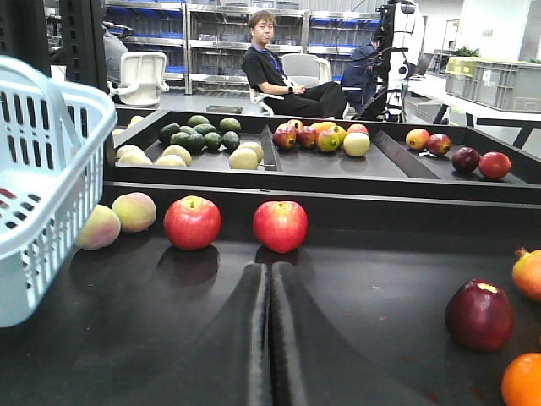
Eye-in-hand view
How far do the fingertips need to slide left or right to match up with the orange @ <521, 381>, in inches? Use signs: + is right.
10.0
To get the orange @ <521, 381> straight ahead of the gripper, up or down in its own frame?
down
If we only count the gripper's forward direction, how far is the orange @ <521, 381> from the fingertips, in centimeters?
21.6
